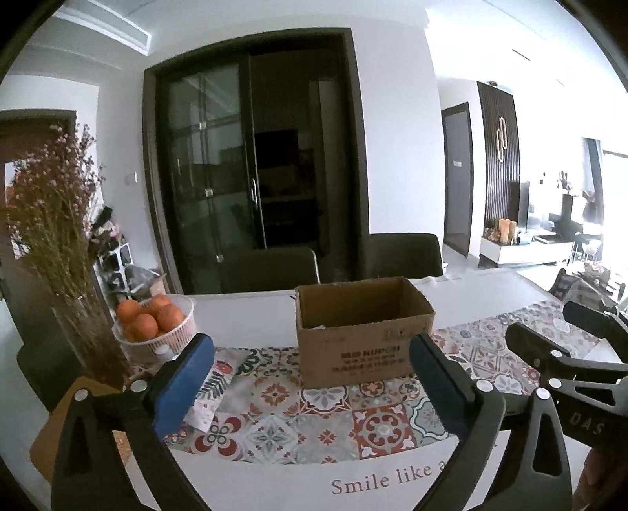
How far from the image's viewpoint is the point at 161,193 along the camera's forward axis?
1.52m

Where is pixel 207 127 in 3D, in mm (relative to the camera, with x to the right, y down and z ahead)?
(-733, -985, 1378)

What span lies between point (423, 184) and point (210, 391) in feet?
5.42

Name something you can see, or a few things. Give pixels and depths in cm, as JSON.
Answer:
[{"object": "open cardboard box", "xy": [363, 338], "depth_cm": 36.4}, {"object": "patterned tablecloth", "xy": [314, 417], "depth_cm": 35.4}]

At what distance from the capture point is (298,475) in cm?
25.1

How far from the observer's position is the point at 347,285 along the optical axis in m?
0.49

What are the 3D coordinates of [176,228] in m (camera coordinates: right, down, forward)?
(-1.044, -0.301, 1.637)

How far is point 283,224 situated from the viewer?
1767 mm

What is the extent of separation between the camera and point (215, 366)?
1.326 feet

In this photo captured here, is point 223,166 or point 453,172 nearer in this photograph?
point 223,166

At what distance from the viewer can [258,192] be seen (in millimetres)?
1569

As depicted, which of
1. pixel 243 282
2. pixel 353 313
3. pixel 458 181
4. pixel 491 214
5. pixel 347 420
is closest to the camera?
pixel 347 420

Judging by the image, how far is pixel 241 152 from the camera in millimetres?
1462

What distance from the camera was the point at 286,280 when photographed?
0.84 m

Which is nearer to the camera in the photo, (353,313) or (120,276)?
(353,313)

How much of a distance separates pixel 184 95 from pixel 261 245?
4.346 ft

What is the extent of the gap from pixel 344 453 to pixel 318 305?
297 millimetres

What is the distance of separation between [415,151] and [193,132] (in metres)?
1.56
